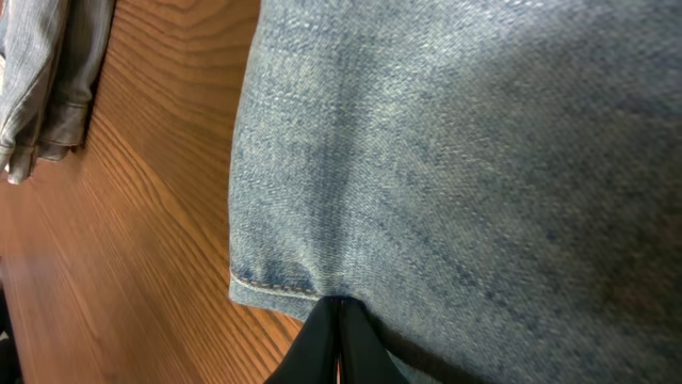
How much distance separates the camera from the jeans at [458, 160]? Report lengths in mm. A rough figure will do. Digits only.
91
Please tell me whether the surface at [453, 57] or the paler denim at [43, 74] is farther from the camera.
paler denim at [43, 74]
From the camera, how far is the surface at [106, 65]? Report lengths in mm. A rough figure will do. Digits only.
276
Quick one: the surface at [99, 85] or the surface at [182, 197], which is farther out from the camera?
surface at [99, 85]
Checking: how far is the surface at [623, 300] from my camera right now? Report lengths in mm. A rough figure will do. Digits only.
72
What's the straight distance from the surface at [106, 65] over to the paler denim at [43, 74]? Report lengths in mm. A rough figure will do. Digits only.
42
Tell me the distance from the viewpoint to the surface at [129, 154]. Report lengths in mm. A rough figure will do. Digits only.
243
distance camera the surface at [127, 83]
Report lengths in mm. A rough figure will do. Digits only.
247
